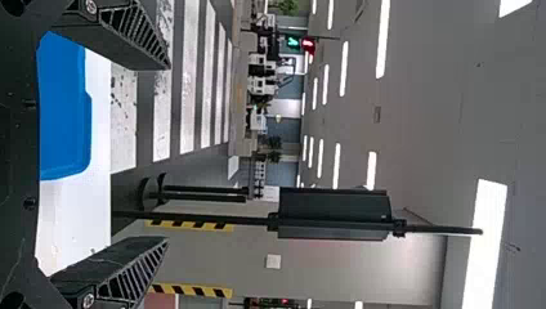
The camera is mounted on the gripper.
Give the 3D distance separating pixel column 171, row 76 and pixel column 228, row 56.
Answer:
9.5 feet
Pick the nearer of pixel column 205, row 135 and pixel column 191, row 44.
Answer:
Pixel column 191, row 44
Can you measure pixel column 443, row 40 to pixel column 205, row 135?
Answer:
10.0 feet
Which is nearer to the camera, would you say: pixel column 228, row 56 or pixel column 443, row 40?
Answer:
Pixel column 443, row 40
I need the actual distance from pixel column 322, row 155 to pixel column 268, row 40, not the on-screen one.
Answer:
10.3 feet
From where the camera sits, does pixel column 171, row 76 lie nearer than pixel column 322, row 155? Write 1 for yes and 0 for no.
Answer:
1
